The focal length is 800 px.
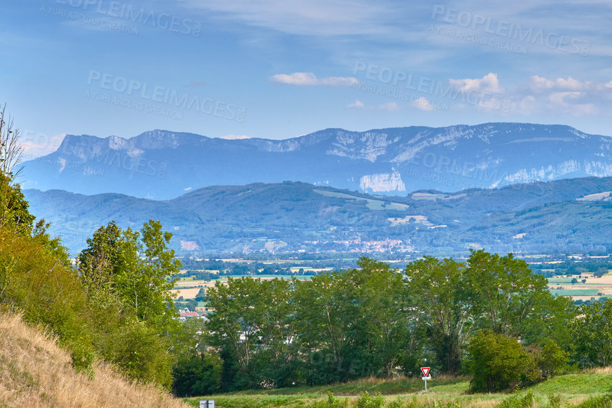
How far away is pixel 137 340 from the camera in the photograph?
35534 mm

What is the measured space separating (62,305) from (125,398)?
247 inches

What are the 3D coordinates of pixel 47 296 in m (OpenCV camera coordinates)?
(-9.18, 3.37, 29.98)

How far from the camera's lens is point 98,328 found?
3489 cm

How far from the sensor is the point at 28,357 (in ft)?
71.7

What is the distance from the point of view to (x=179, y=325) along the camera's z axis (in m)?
80.2

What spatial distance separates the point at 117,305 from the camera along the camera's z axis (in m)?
41.9

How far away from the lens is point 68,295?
108ft

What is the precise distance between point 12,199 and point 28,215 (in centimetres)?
109

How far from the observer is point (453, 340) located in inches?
3075

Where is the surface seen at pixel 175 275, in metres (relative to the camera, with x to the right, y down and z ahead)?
(-10.56, 5.90, 67.18)

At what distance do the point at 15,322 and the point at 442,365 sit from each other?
60.0 meters

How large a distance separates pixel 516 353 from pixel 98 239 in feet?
102

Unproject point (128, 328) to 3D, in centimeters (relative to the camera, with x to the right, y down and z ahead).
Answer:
(-768, 550, 3608)

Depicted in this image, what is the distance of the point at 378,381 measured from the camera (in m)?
78.7

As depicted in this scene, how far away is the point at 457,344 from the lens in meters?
78.2
